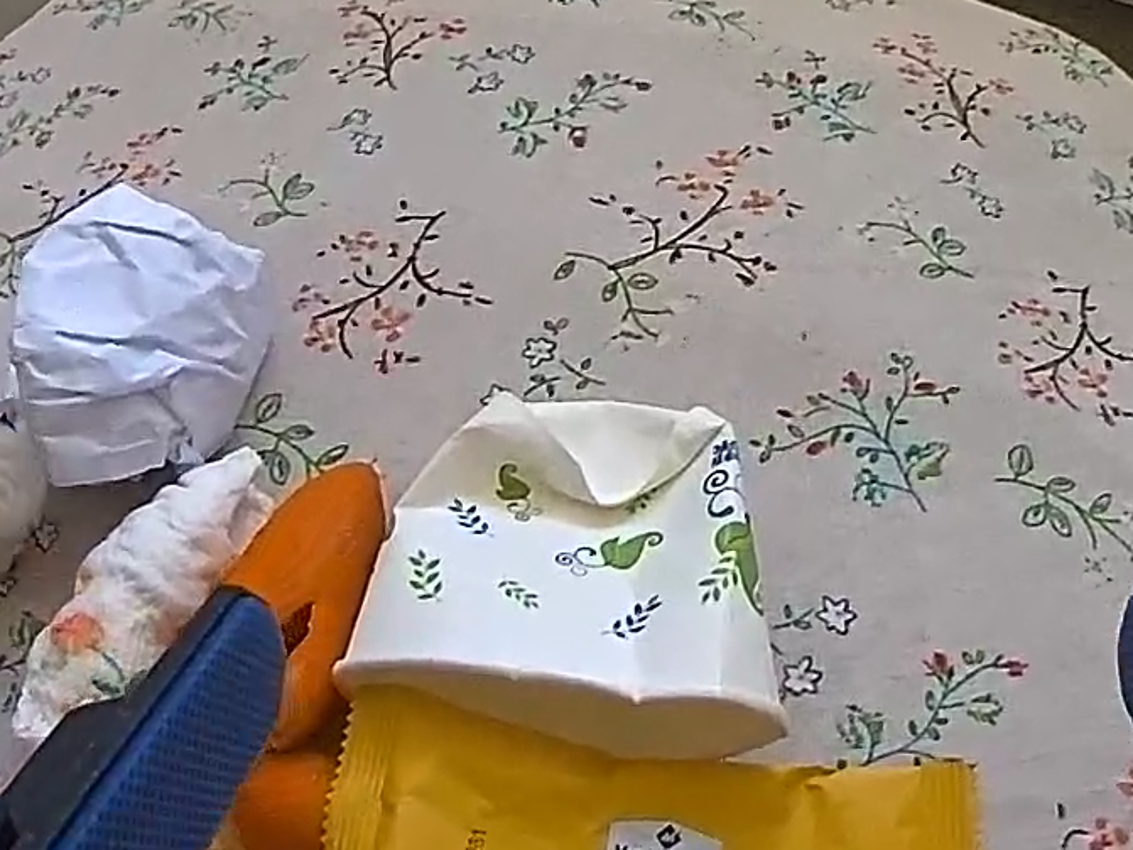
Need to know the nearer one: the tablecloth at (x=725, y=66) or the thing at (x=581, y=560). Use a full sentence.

In the depth comparison of the tablecloth at (x=725, y=66) and the thing at (x=581, y=560), the closer one is the thing at (x=581, y=560).

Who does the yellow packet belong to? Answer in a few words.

Can't tell from the photo.

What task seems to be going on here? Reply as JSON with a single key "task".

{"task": "picking up or sorting trash on a table"}

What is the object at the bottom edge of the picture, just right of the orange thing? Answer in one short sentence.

It is a yellow packet with crimped edges.

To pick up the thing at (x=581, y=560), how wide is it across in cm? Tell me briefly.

The thing at (x=581, y=560) is roughly 7.7 cm across.

